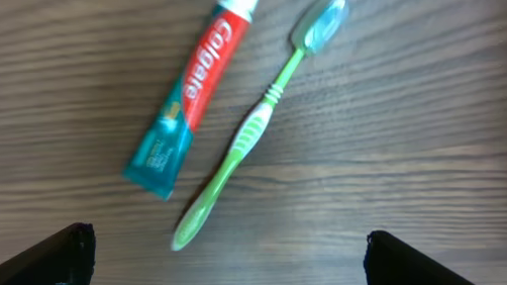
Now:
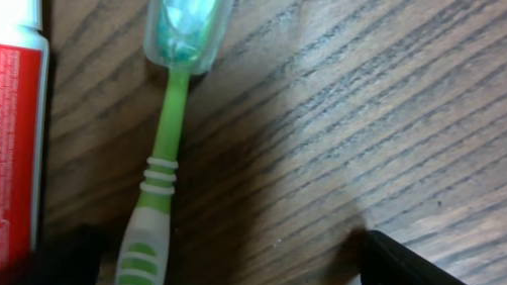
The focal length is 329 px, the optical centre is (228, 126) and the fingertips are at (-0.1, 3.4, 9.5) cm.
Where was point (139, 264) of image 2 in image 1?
[255, 126]
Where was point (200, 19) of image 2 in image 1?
[324, 37]
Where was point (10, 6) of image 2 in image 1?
[247, 1]
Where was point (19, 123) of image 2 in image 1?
[233, 51]
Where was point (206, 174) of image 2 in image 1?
[291, 100]
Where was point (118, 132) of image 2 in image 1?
[259, 67]
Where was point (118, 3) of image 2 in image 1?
[282, 10]
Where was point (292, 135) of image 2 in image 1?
[335, 97]
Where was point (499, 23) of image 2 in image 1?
[442, 81]
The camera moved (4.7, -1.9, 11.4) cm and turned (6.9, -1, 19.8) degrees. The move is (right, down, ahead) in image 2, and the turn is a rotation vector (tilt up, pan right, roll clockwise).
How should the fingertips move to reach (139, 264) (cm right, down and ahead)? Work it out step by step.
Same point in image 1: (255, 126)
Lens distortion: small
Corrected for the turn = (255, 126) rotated by (-6.9, 1, -19.8) degrees = (266, 155)
Shift in x = 266 - 139 = 127 px
Pixels from centre = 266 - 228 = 38 px
Depth = (focal length * move right - pixels from centre * move ahead) / shift = (329 * 4.7 - 38 * 11.4) / 127 = (1546.3 - 433.2) / 127 = 1113.1 / 127 = 8.8 cm
Right of the camera = (x - centre x) * depth / focal length = (139 - 228) * 8.8 / 329 = -2.4 cm
Down from the camera = (y - centre y) * depth / focal length = (264 - 126) * 8.8 / 329 = 3.7 cm
Offset = (right, down, depth) - fingertips = (-2.4, 3.7, 8.8) - (-0.1, 3.4, 9.5) = (-2.3, 0.3, -0.7) cm
Between the fingers? maybe
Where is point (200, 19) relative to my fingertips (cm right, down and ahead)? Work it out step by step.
Same point in image 1: (324, 37)
Lens distortion: small
Corrected for the turn = (324, 37) rotated by (-6.9, 1, -19.8) degrees = (299, 50)
Shift in x = 299 - 200 = 99 px
Pixels from centre = 299 - 228 = 71 px
Depth = (focal length * move right - pixels from centre * move ahead) / shift = (329 * 4.7 - 71 * 11.4) / 99 = (1546.3 - 809.4) / 99 = 736.9 / 99 = 7.4 cm
Right of the camera = (x - centre x) * depth / focal length = (200 - 228) * 7.4 / 329 = -0.6 cm
Down from the camera = (y - centre y) * depth / focal length = (19 - 126) * 7.4 / 329 = -2.4 cm
Offset = (right, down, depth) - fingertips = (-0.6, -2.4, 7.4) - (-0.1, 3.4, 9.5) = (-0.5, -5.8, -2.1) cm
Between the fingers? no
